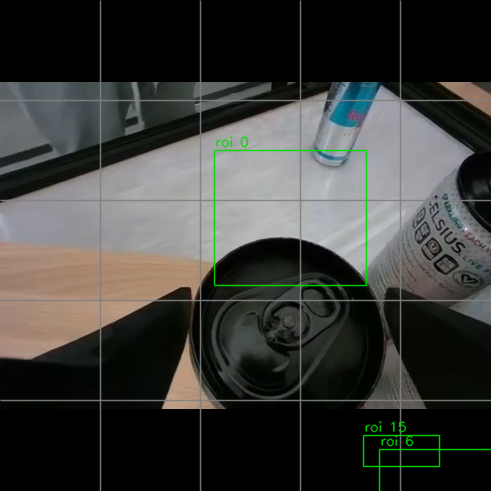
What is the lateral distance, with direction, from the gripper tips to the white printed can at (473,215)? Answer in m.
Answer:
0.071 right
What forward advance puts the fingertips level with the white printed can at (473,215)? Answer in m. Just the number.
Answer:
0.012
